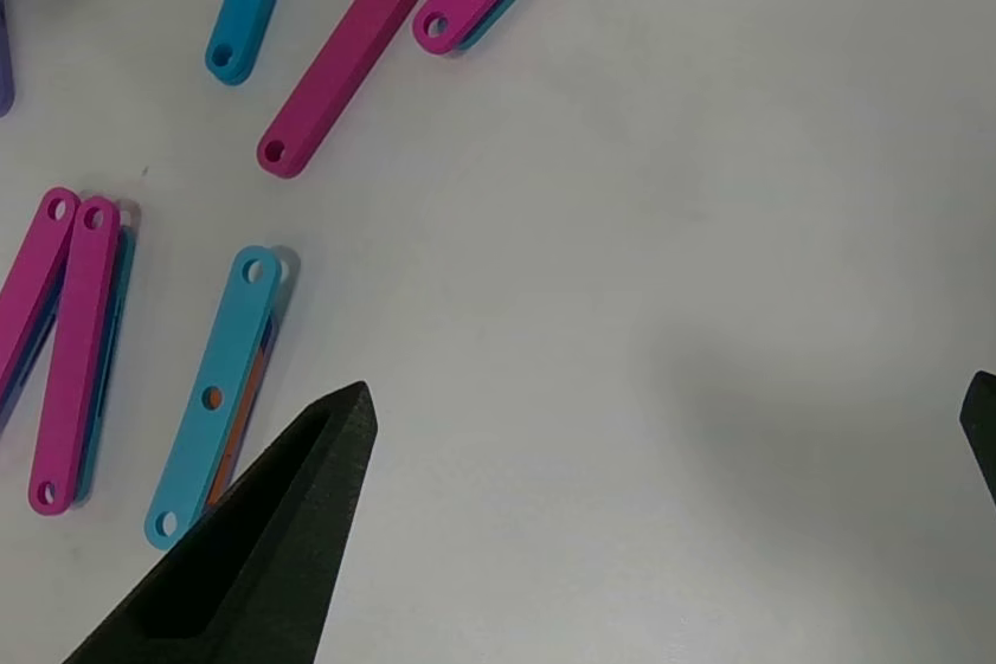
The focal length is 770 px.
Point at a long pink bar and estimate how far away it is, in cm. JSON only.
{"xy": [96, 229], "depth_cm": 31.3}
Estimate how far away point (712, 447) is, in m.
0.250
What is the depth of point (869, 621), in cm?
23.3
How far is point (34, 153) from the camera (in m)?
0.336
